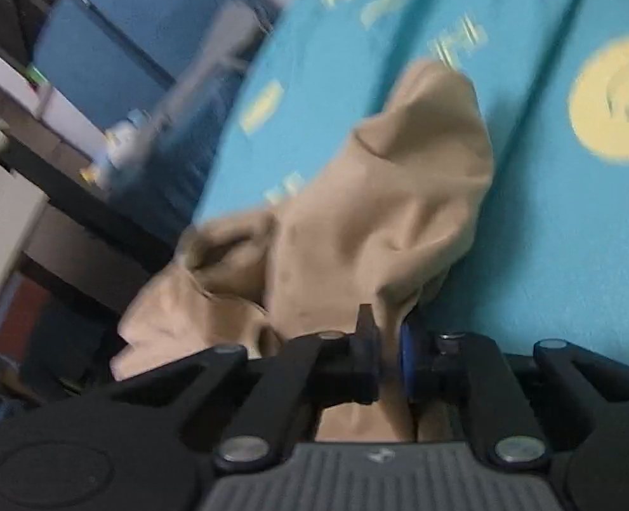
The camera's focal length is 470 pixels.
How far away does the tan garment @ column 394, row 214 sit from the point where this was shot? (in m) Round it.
about 0.14 m
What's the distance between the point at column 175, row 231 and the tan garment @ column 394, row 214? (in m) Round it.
about 1.21 m
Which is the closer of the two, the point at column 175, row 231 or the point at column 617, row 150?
the point at column 617, row 150
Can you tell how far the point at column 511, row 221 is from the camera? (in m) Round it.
about 0.18 m
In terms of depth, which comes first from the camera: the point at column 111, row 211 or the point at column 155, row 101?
the point at column 111, row 211
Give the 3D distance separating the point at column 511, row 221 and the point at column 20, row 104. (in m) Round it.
about 2.21 m
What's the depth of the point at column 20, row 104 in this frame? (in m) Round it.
about 1.75 m
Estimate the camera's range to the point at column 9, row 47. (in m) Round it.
about 1.55 m
